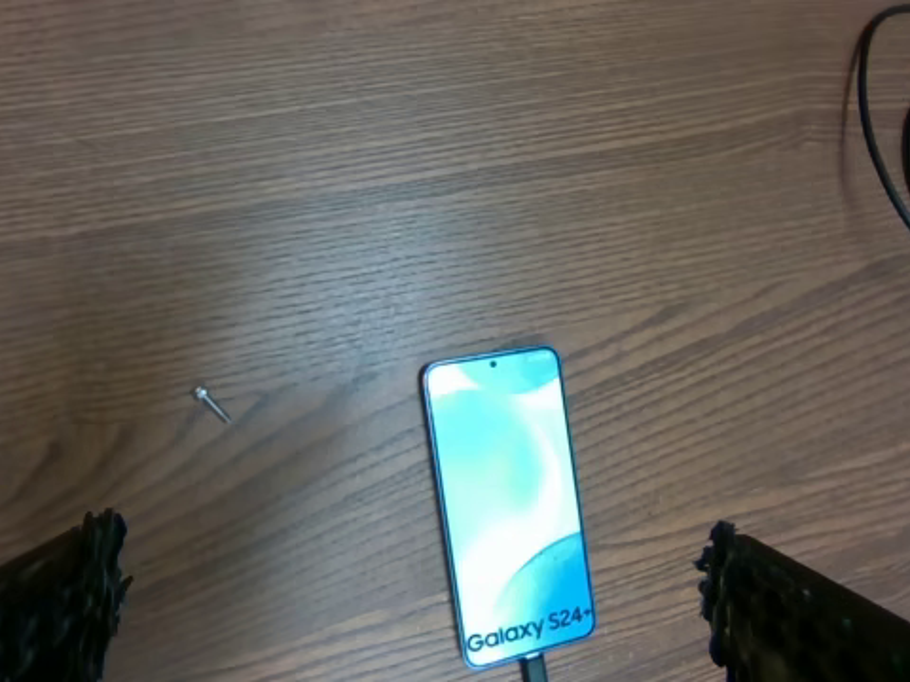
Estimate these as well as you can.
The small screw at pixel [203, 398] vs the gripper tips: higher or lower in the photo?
higher
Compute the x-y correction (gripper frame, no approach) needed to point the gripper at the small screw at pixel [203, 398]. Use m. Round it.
left 0.10m and down 0.08m
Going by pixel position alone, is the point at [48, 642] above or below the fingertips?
below
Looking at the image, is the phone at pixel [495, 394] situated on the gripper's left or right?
right
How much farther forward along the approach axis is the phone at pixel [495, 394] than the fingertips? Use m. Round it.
roughly 0.20m
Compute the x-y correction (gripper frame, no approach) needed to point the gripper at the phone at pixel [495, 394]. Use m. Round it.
right 0.04m and down 0.09m
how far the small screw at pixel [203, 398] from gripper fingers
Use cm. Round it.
roughly 22cm
